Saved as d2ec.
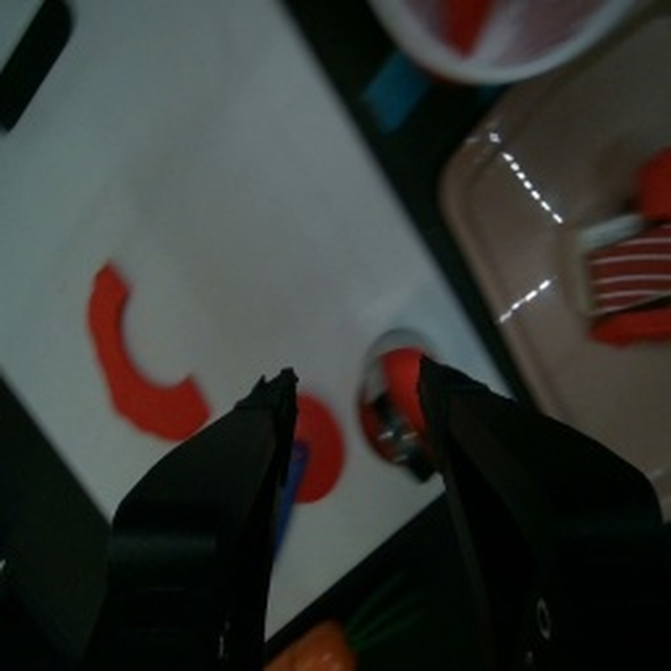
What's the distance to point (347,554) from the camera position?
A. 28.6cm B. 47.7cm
A
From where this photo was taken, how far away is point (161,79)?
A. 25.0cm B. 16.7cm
A
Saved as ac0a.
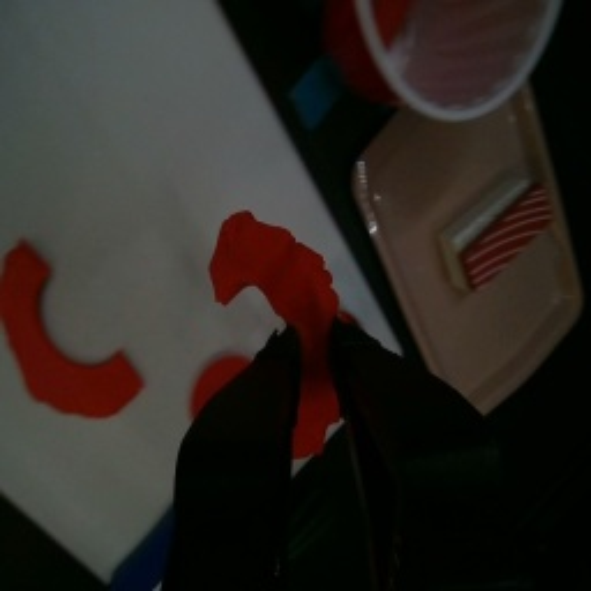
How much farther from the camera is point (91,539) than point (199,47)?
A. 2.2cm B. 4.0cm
B
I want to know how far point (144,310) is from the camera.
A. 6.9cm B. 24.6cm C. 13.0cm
B
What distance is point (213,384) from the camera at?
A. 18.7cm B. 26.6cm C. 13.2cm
B
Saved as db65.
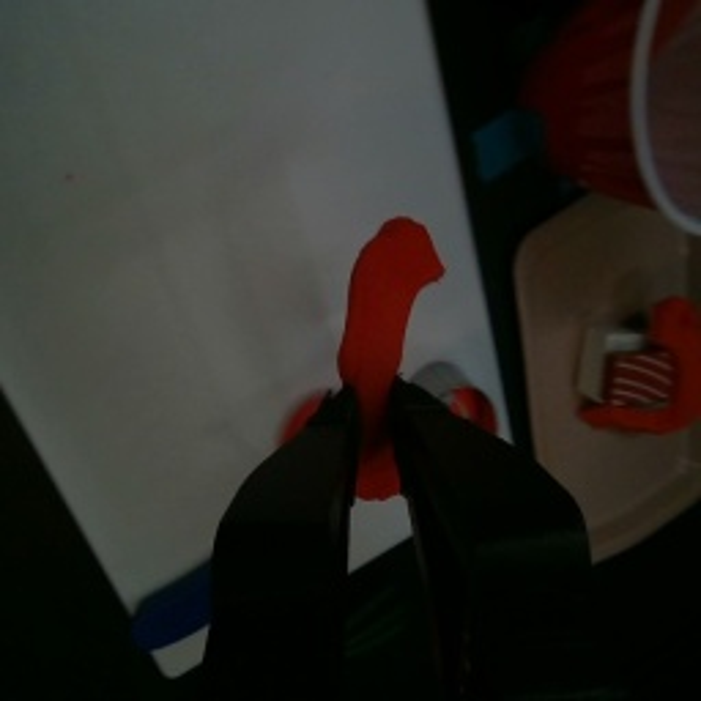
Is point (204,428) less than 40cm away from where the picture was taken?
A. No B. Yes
B
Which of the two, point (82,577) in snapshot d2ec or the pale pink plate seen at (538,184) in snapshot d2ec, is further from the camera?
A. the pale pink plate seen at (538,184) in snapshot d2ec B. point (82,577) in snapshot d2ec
B
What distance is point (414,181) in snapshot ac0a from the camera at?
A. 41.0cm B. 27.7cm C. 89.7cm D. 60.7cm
B
